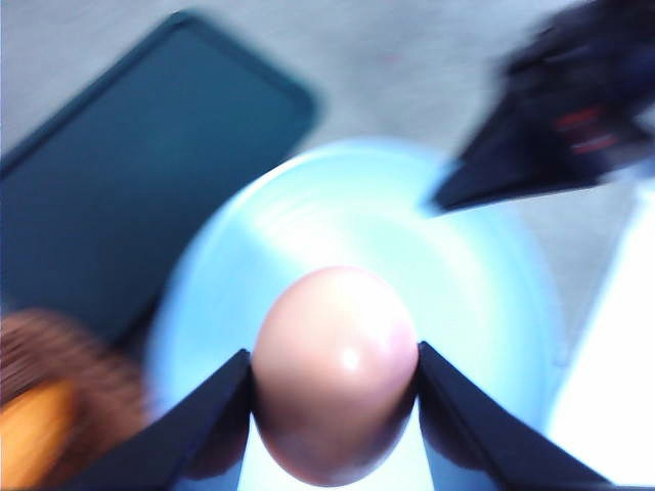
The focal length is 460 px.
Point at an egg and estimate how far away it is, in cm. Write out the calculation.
Pixel: (335, 353)
Opposite edges: (254, 375), (412, 375)
Size in the image = 412 - 254 = 158 px
Physical size ~ 3.4 cm
Distance = focal length * physical size / size in the image = 460 * 3.4 / 158 = 9.9 cm
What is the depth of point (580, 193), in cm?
39.8
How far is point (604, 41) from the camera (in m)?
0.195
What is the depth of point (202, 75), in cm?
39.2
